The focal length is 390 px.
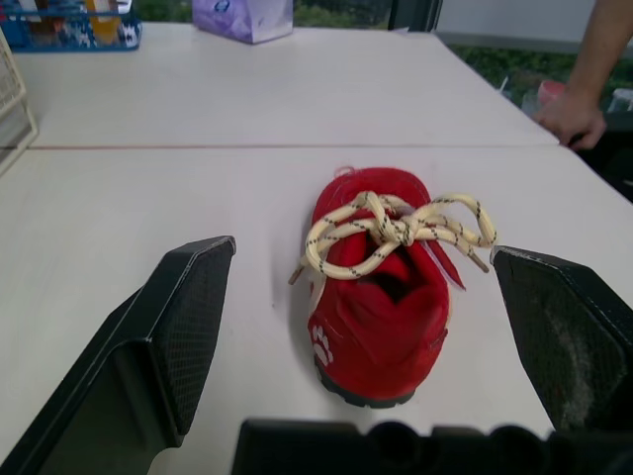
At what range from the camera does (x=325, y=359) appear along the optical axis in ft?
0.492

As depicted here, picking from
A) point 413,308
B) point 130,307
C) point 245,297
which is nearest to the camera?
point 130,307

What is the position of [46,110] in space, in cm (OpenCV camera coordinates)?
(-23.8, -11.0, 33.2)

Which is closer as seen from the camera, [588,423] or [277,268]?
[588,423]

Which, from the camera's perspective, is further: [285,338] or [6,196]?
[6,196]

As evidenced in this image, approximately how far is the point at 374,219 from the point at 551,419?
0.085 meters

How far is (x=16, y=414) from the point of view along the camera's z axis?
0.149 metres

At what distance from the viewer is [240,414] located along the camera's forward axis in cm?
15.2

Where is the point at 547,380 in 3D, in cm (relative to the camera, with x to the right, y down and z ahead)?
(4.7, 2.9, 7.6)

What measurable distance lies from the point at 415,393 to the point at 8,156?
317 mm

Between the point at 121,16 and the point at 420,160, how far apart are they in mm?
396

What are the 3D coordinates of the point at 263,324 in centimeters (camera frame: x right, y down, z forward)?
(-2.6, 4.2, 18.2)

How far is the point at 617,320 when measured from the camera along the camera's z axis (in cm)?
6.3

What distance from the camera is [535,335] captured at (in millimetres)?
81

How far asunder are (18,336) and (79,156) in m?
0.156

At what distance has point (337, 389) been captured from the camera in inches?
6.09

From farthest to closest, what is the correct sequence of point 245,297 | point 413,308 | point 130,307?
point 245,297
point 413,308
point 130,307

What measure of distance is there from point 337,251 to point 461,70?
0.451 metres

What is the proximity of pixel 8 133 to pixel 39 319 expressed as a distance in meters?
0.199

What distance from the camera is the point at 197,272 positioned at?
0.252 feet

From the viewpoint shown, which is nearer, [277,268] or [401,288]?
[401,288]

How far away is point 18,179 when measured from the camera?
0.258 m

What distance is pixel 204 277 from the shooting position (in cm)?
8.0
